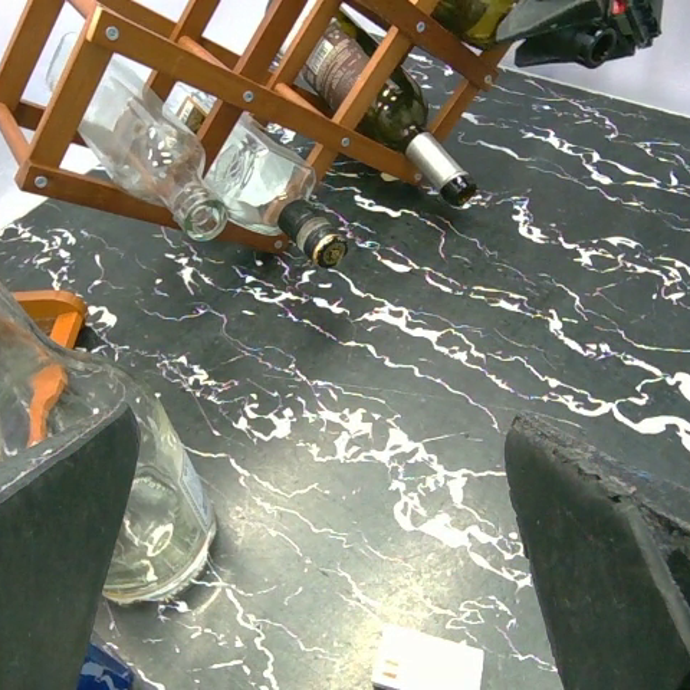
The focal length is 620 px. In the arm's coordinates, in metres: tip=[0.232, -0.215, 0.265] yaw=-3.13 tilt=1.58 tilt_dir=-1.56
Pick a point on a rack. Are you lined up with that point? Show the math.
Rack: at (255, 89)
Going straight down, the gripper lands at: (356, 676)
Error right in the image ≈ -0.055 m
Error up in the image ≈ 0.341 m
Image right, in the arm's axes = (cos(yaw), sin(yaw)) = (cos(-3.13), sin(-3.13)) = (-1.000, -0.012)
Image up, in the arm's axes = (-sin(yaw), cos(yaw)) = (0.012, -1.000)
Move = error right × image right + error up × image up = -0.055 × (-1.000, -0.012) + 0.341 × (0.012, -1.000) = (0.059, -0.340) m
Goal = tip + move = (0.232, -0.215) + (0.059, -0.340) = (0.291, -0.555) m
Length of the move = √(0.059² + (-0.340)²) = 0.345 m
Lined up (within 0.02 m)? 0.345 ≥ 0.02, so no
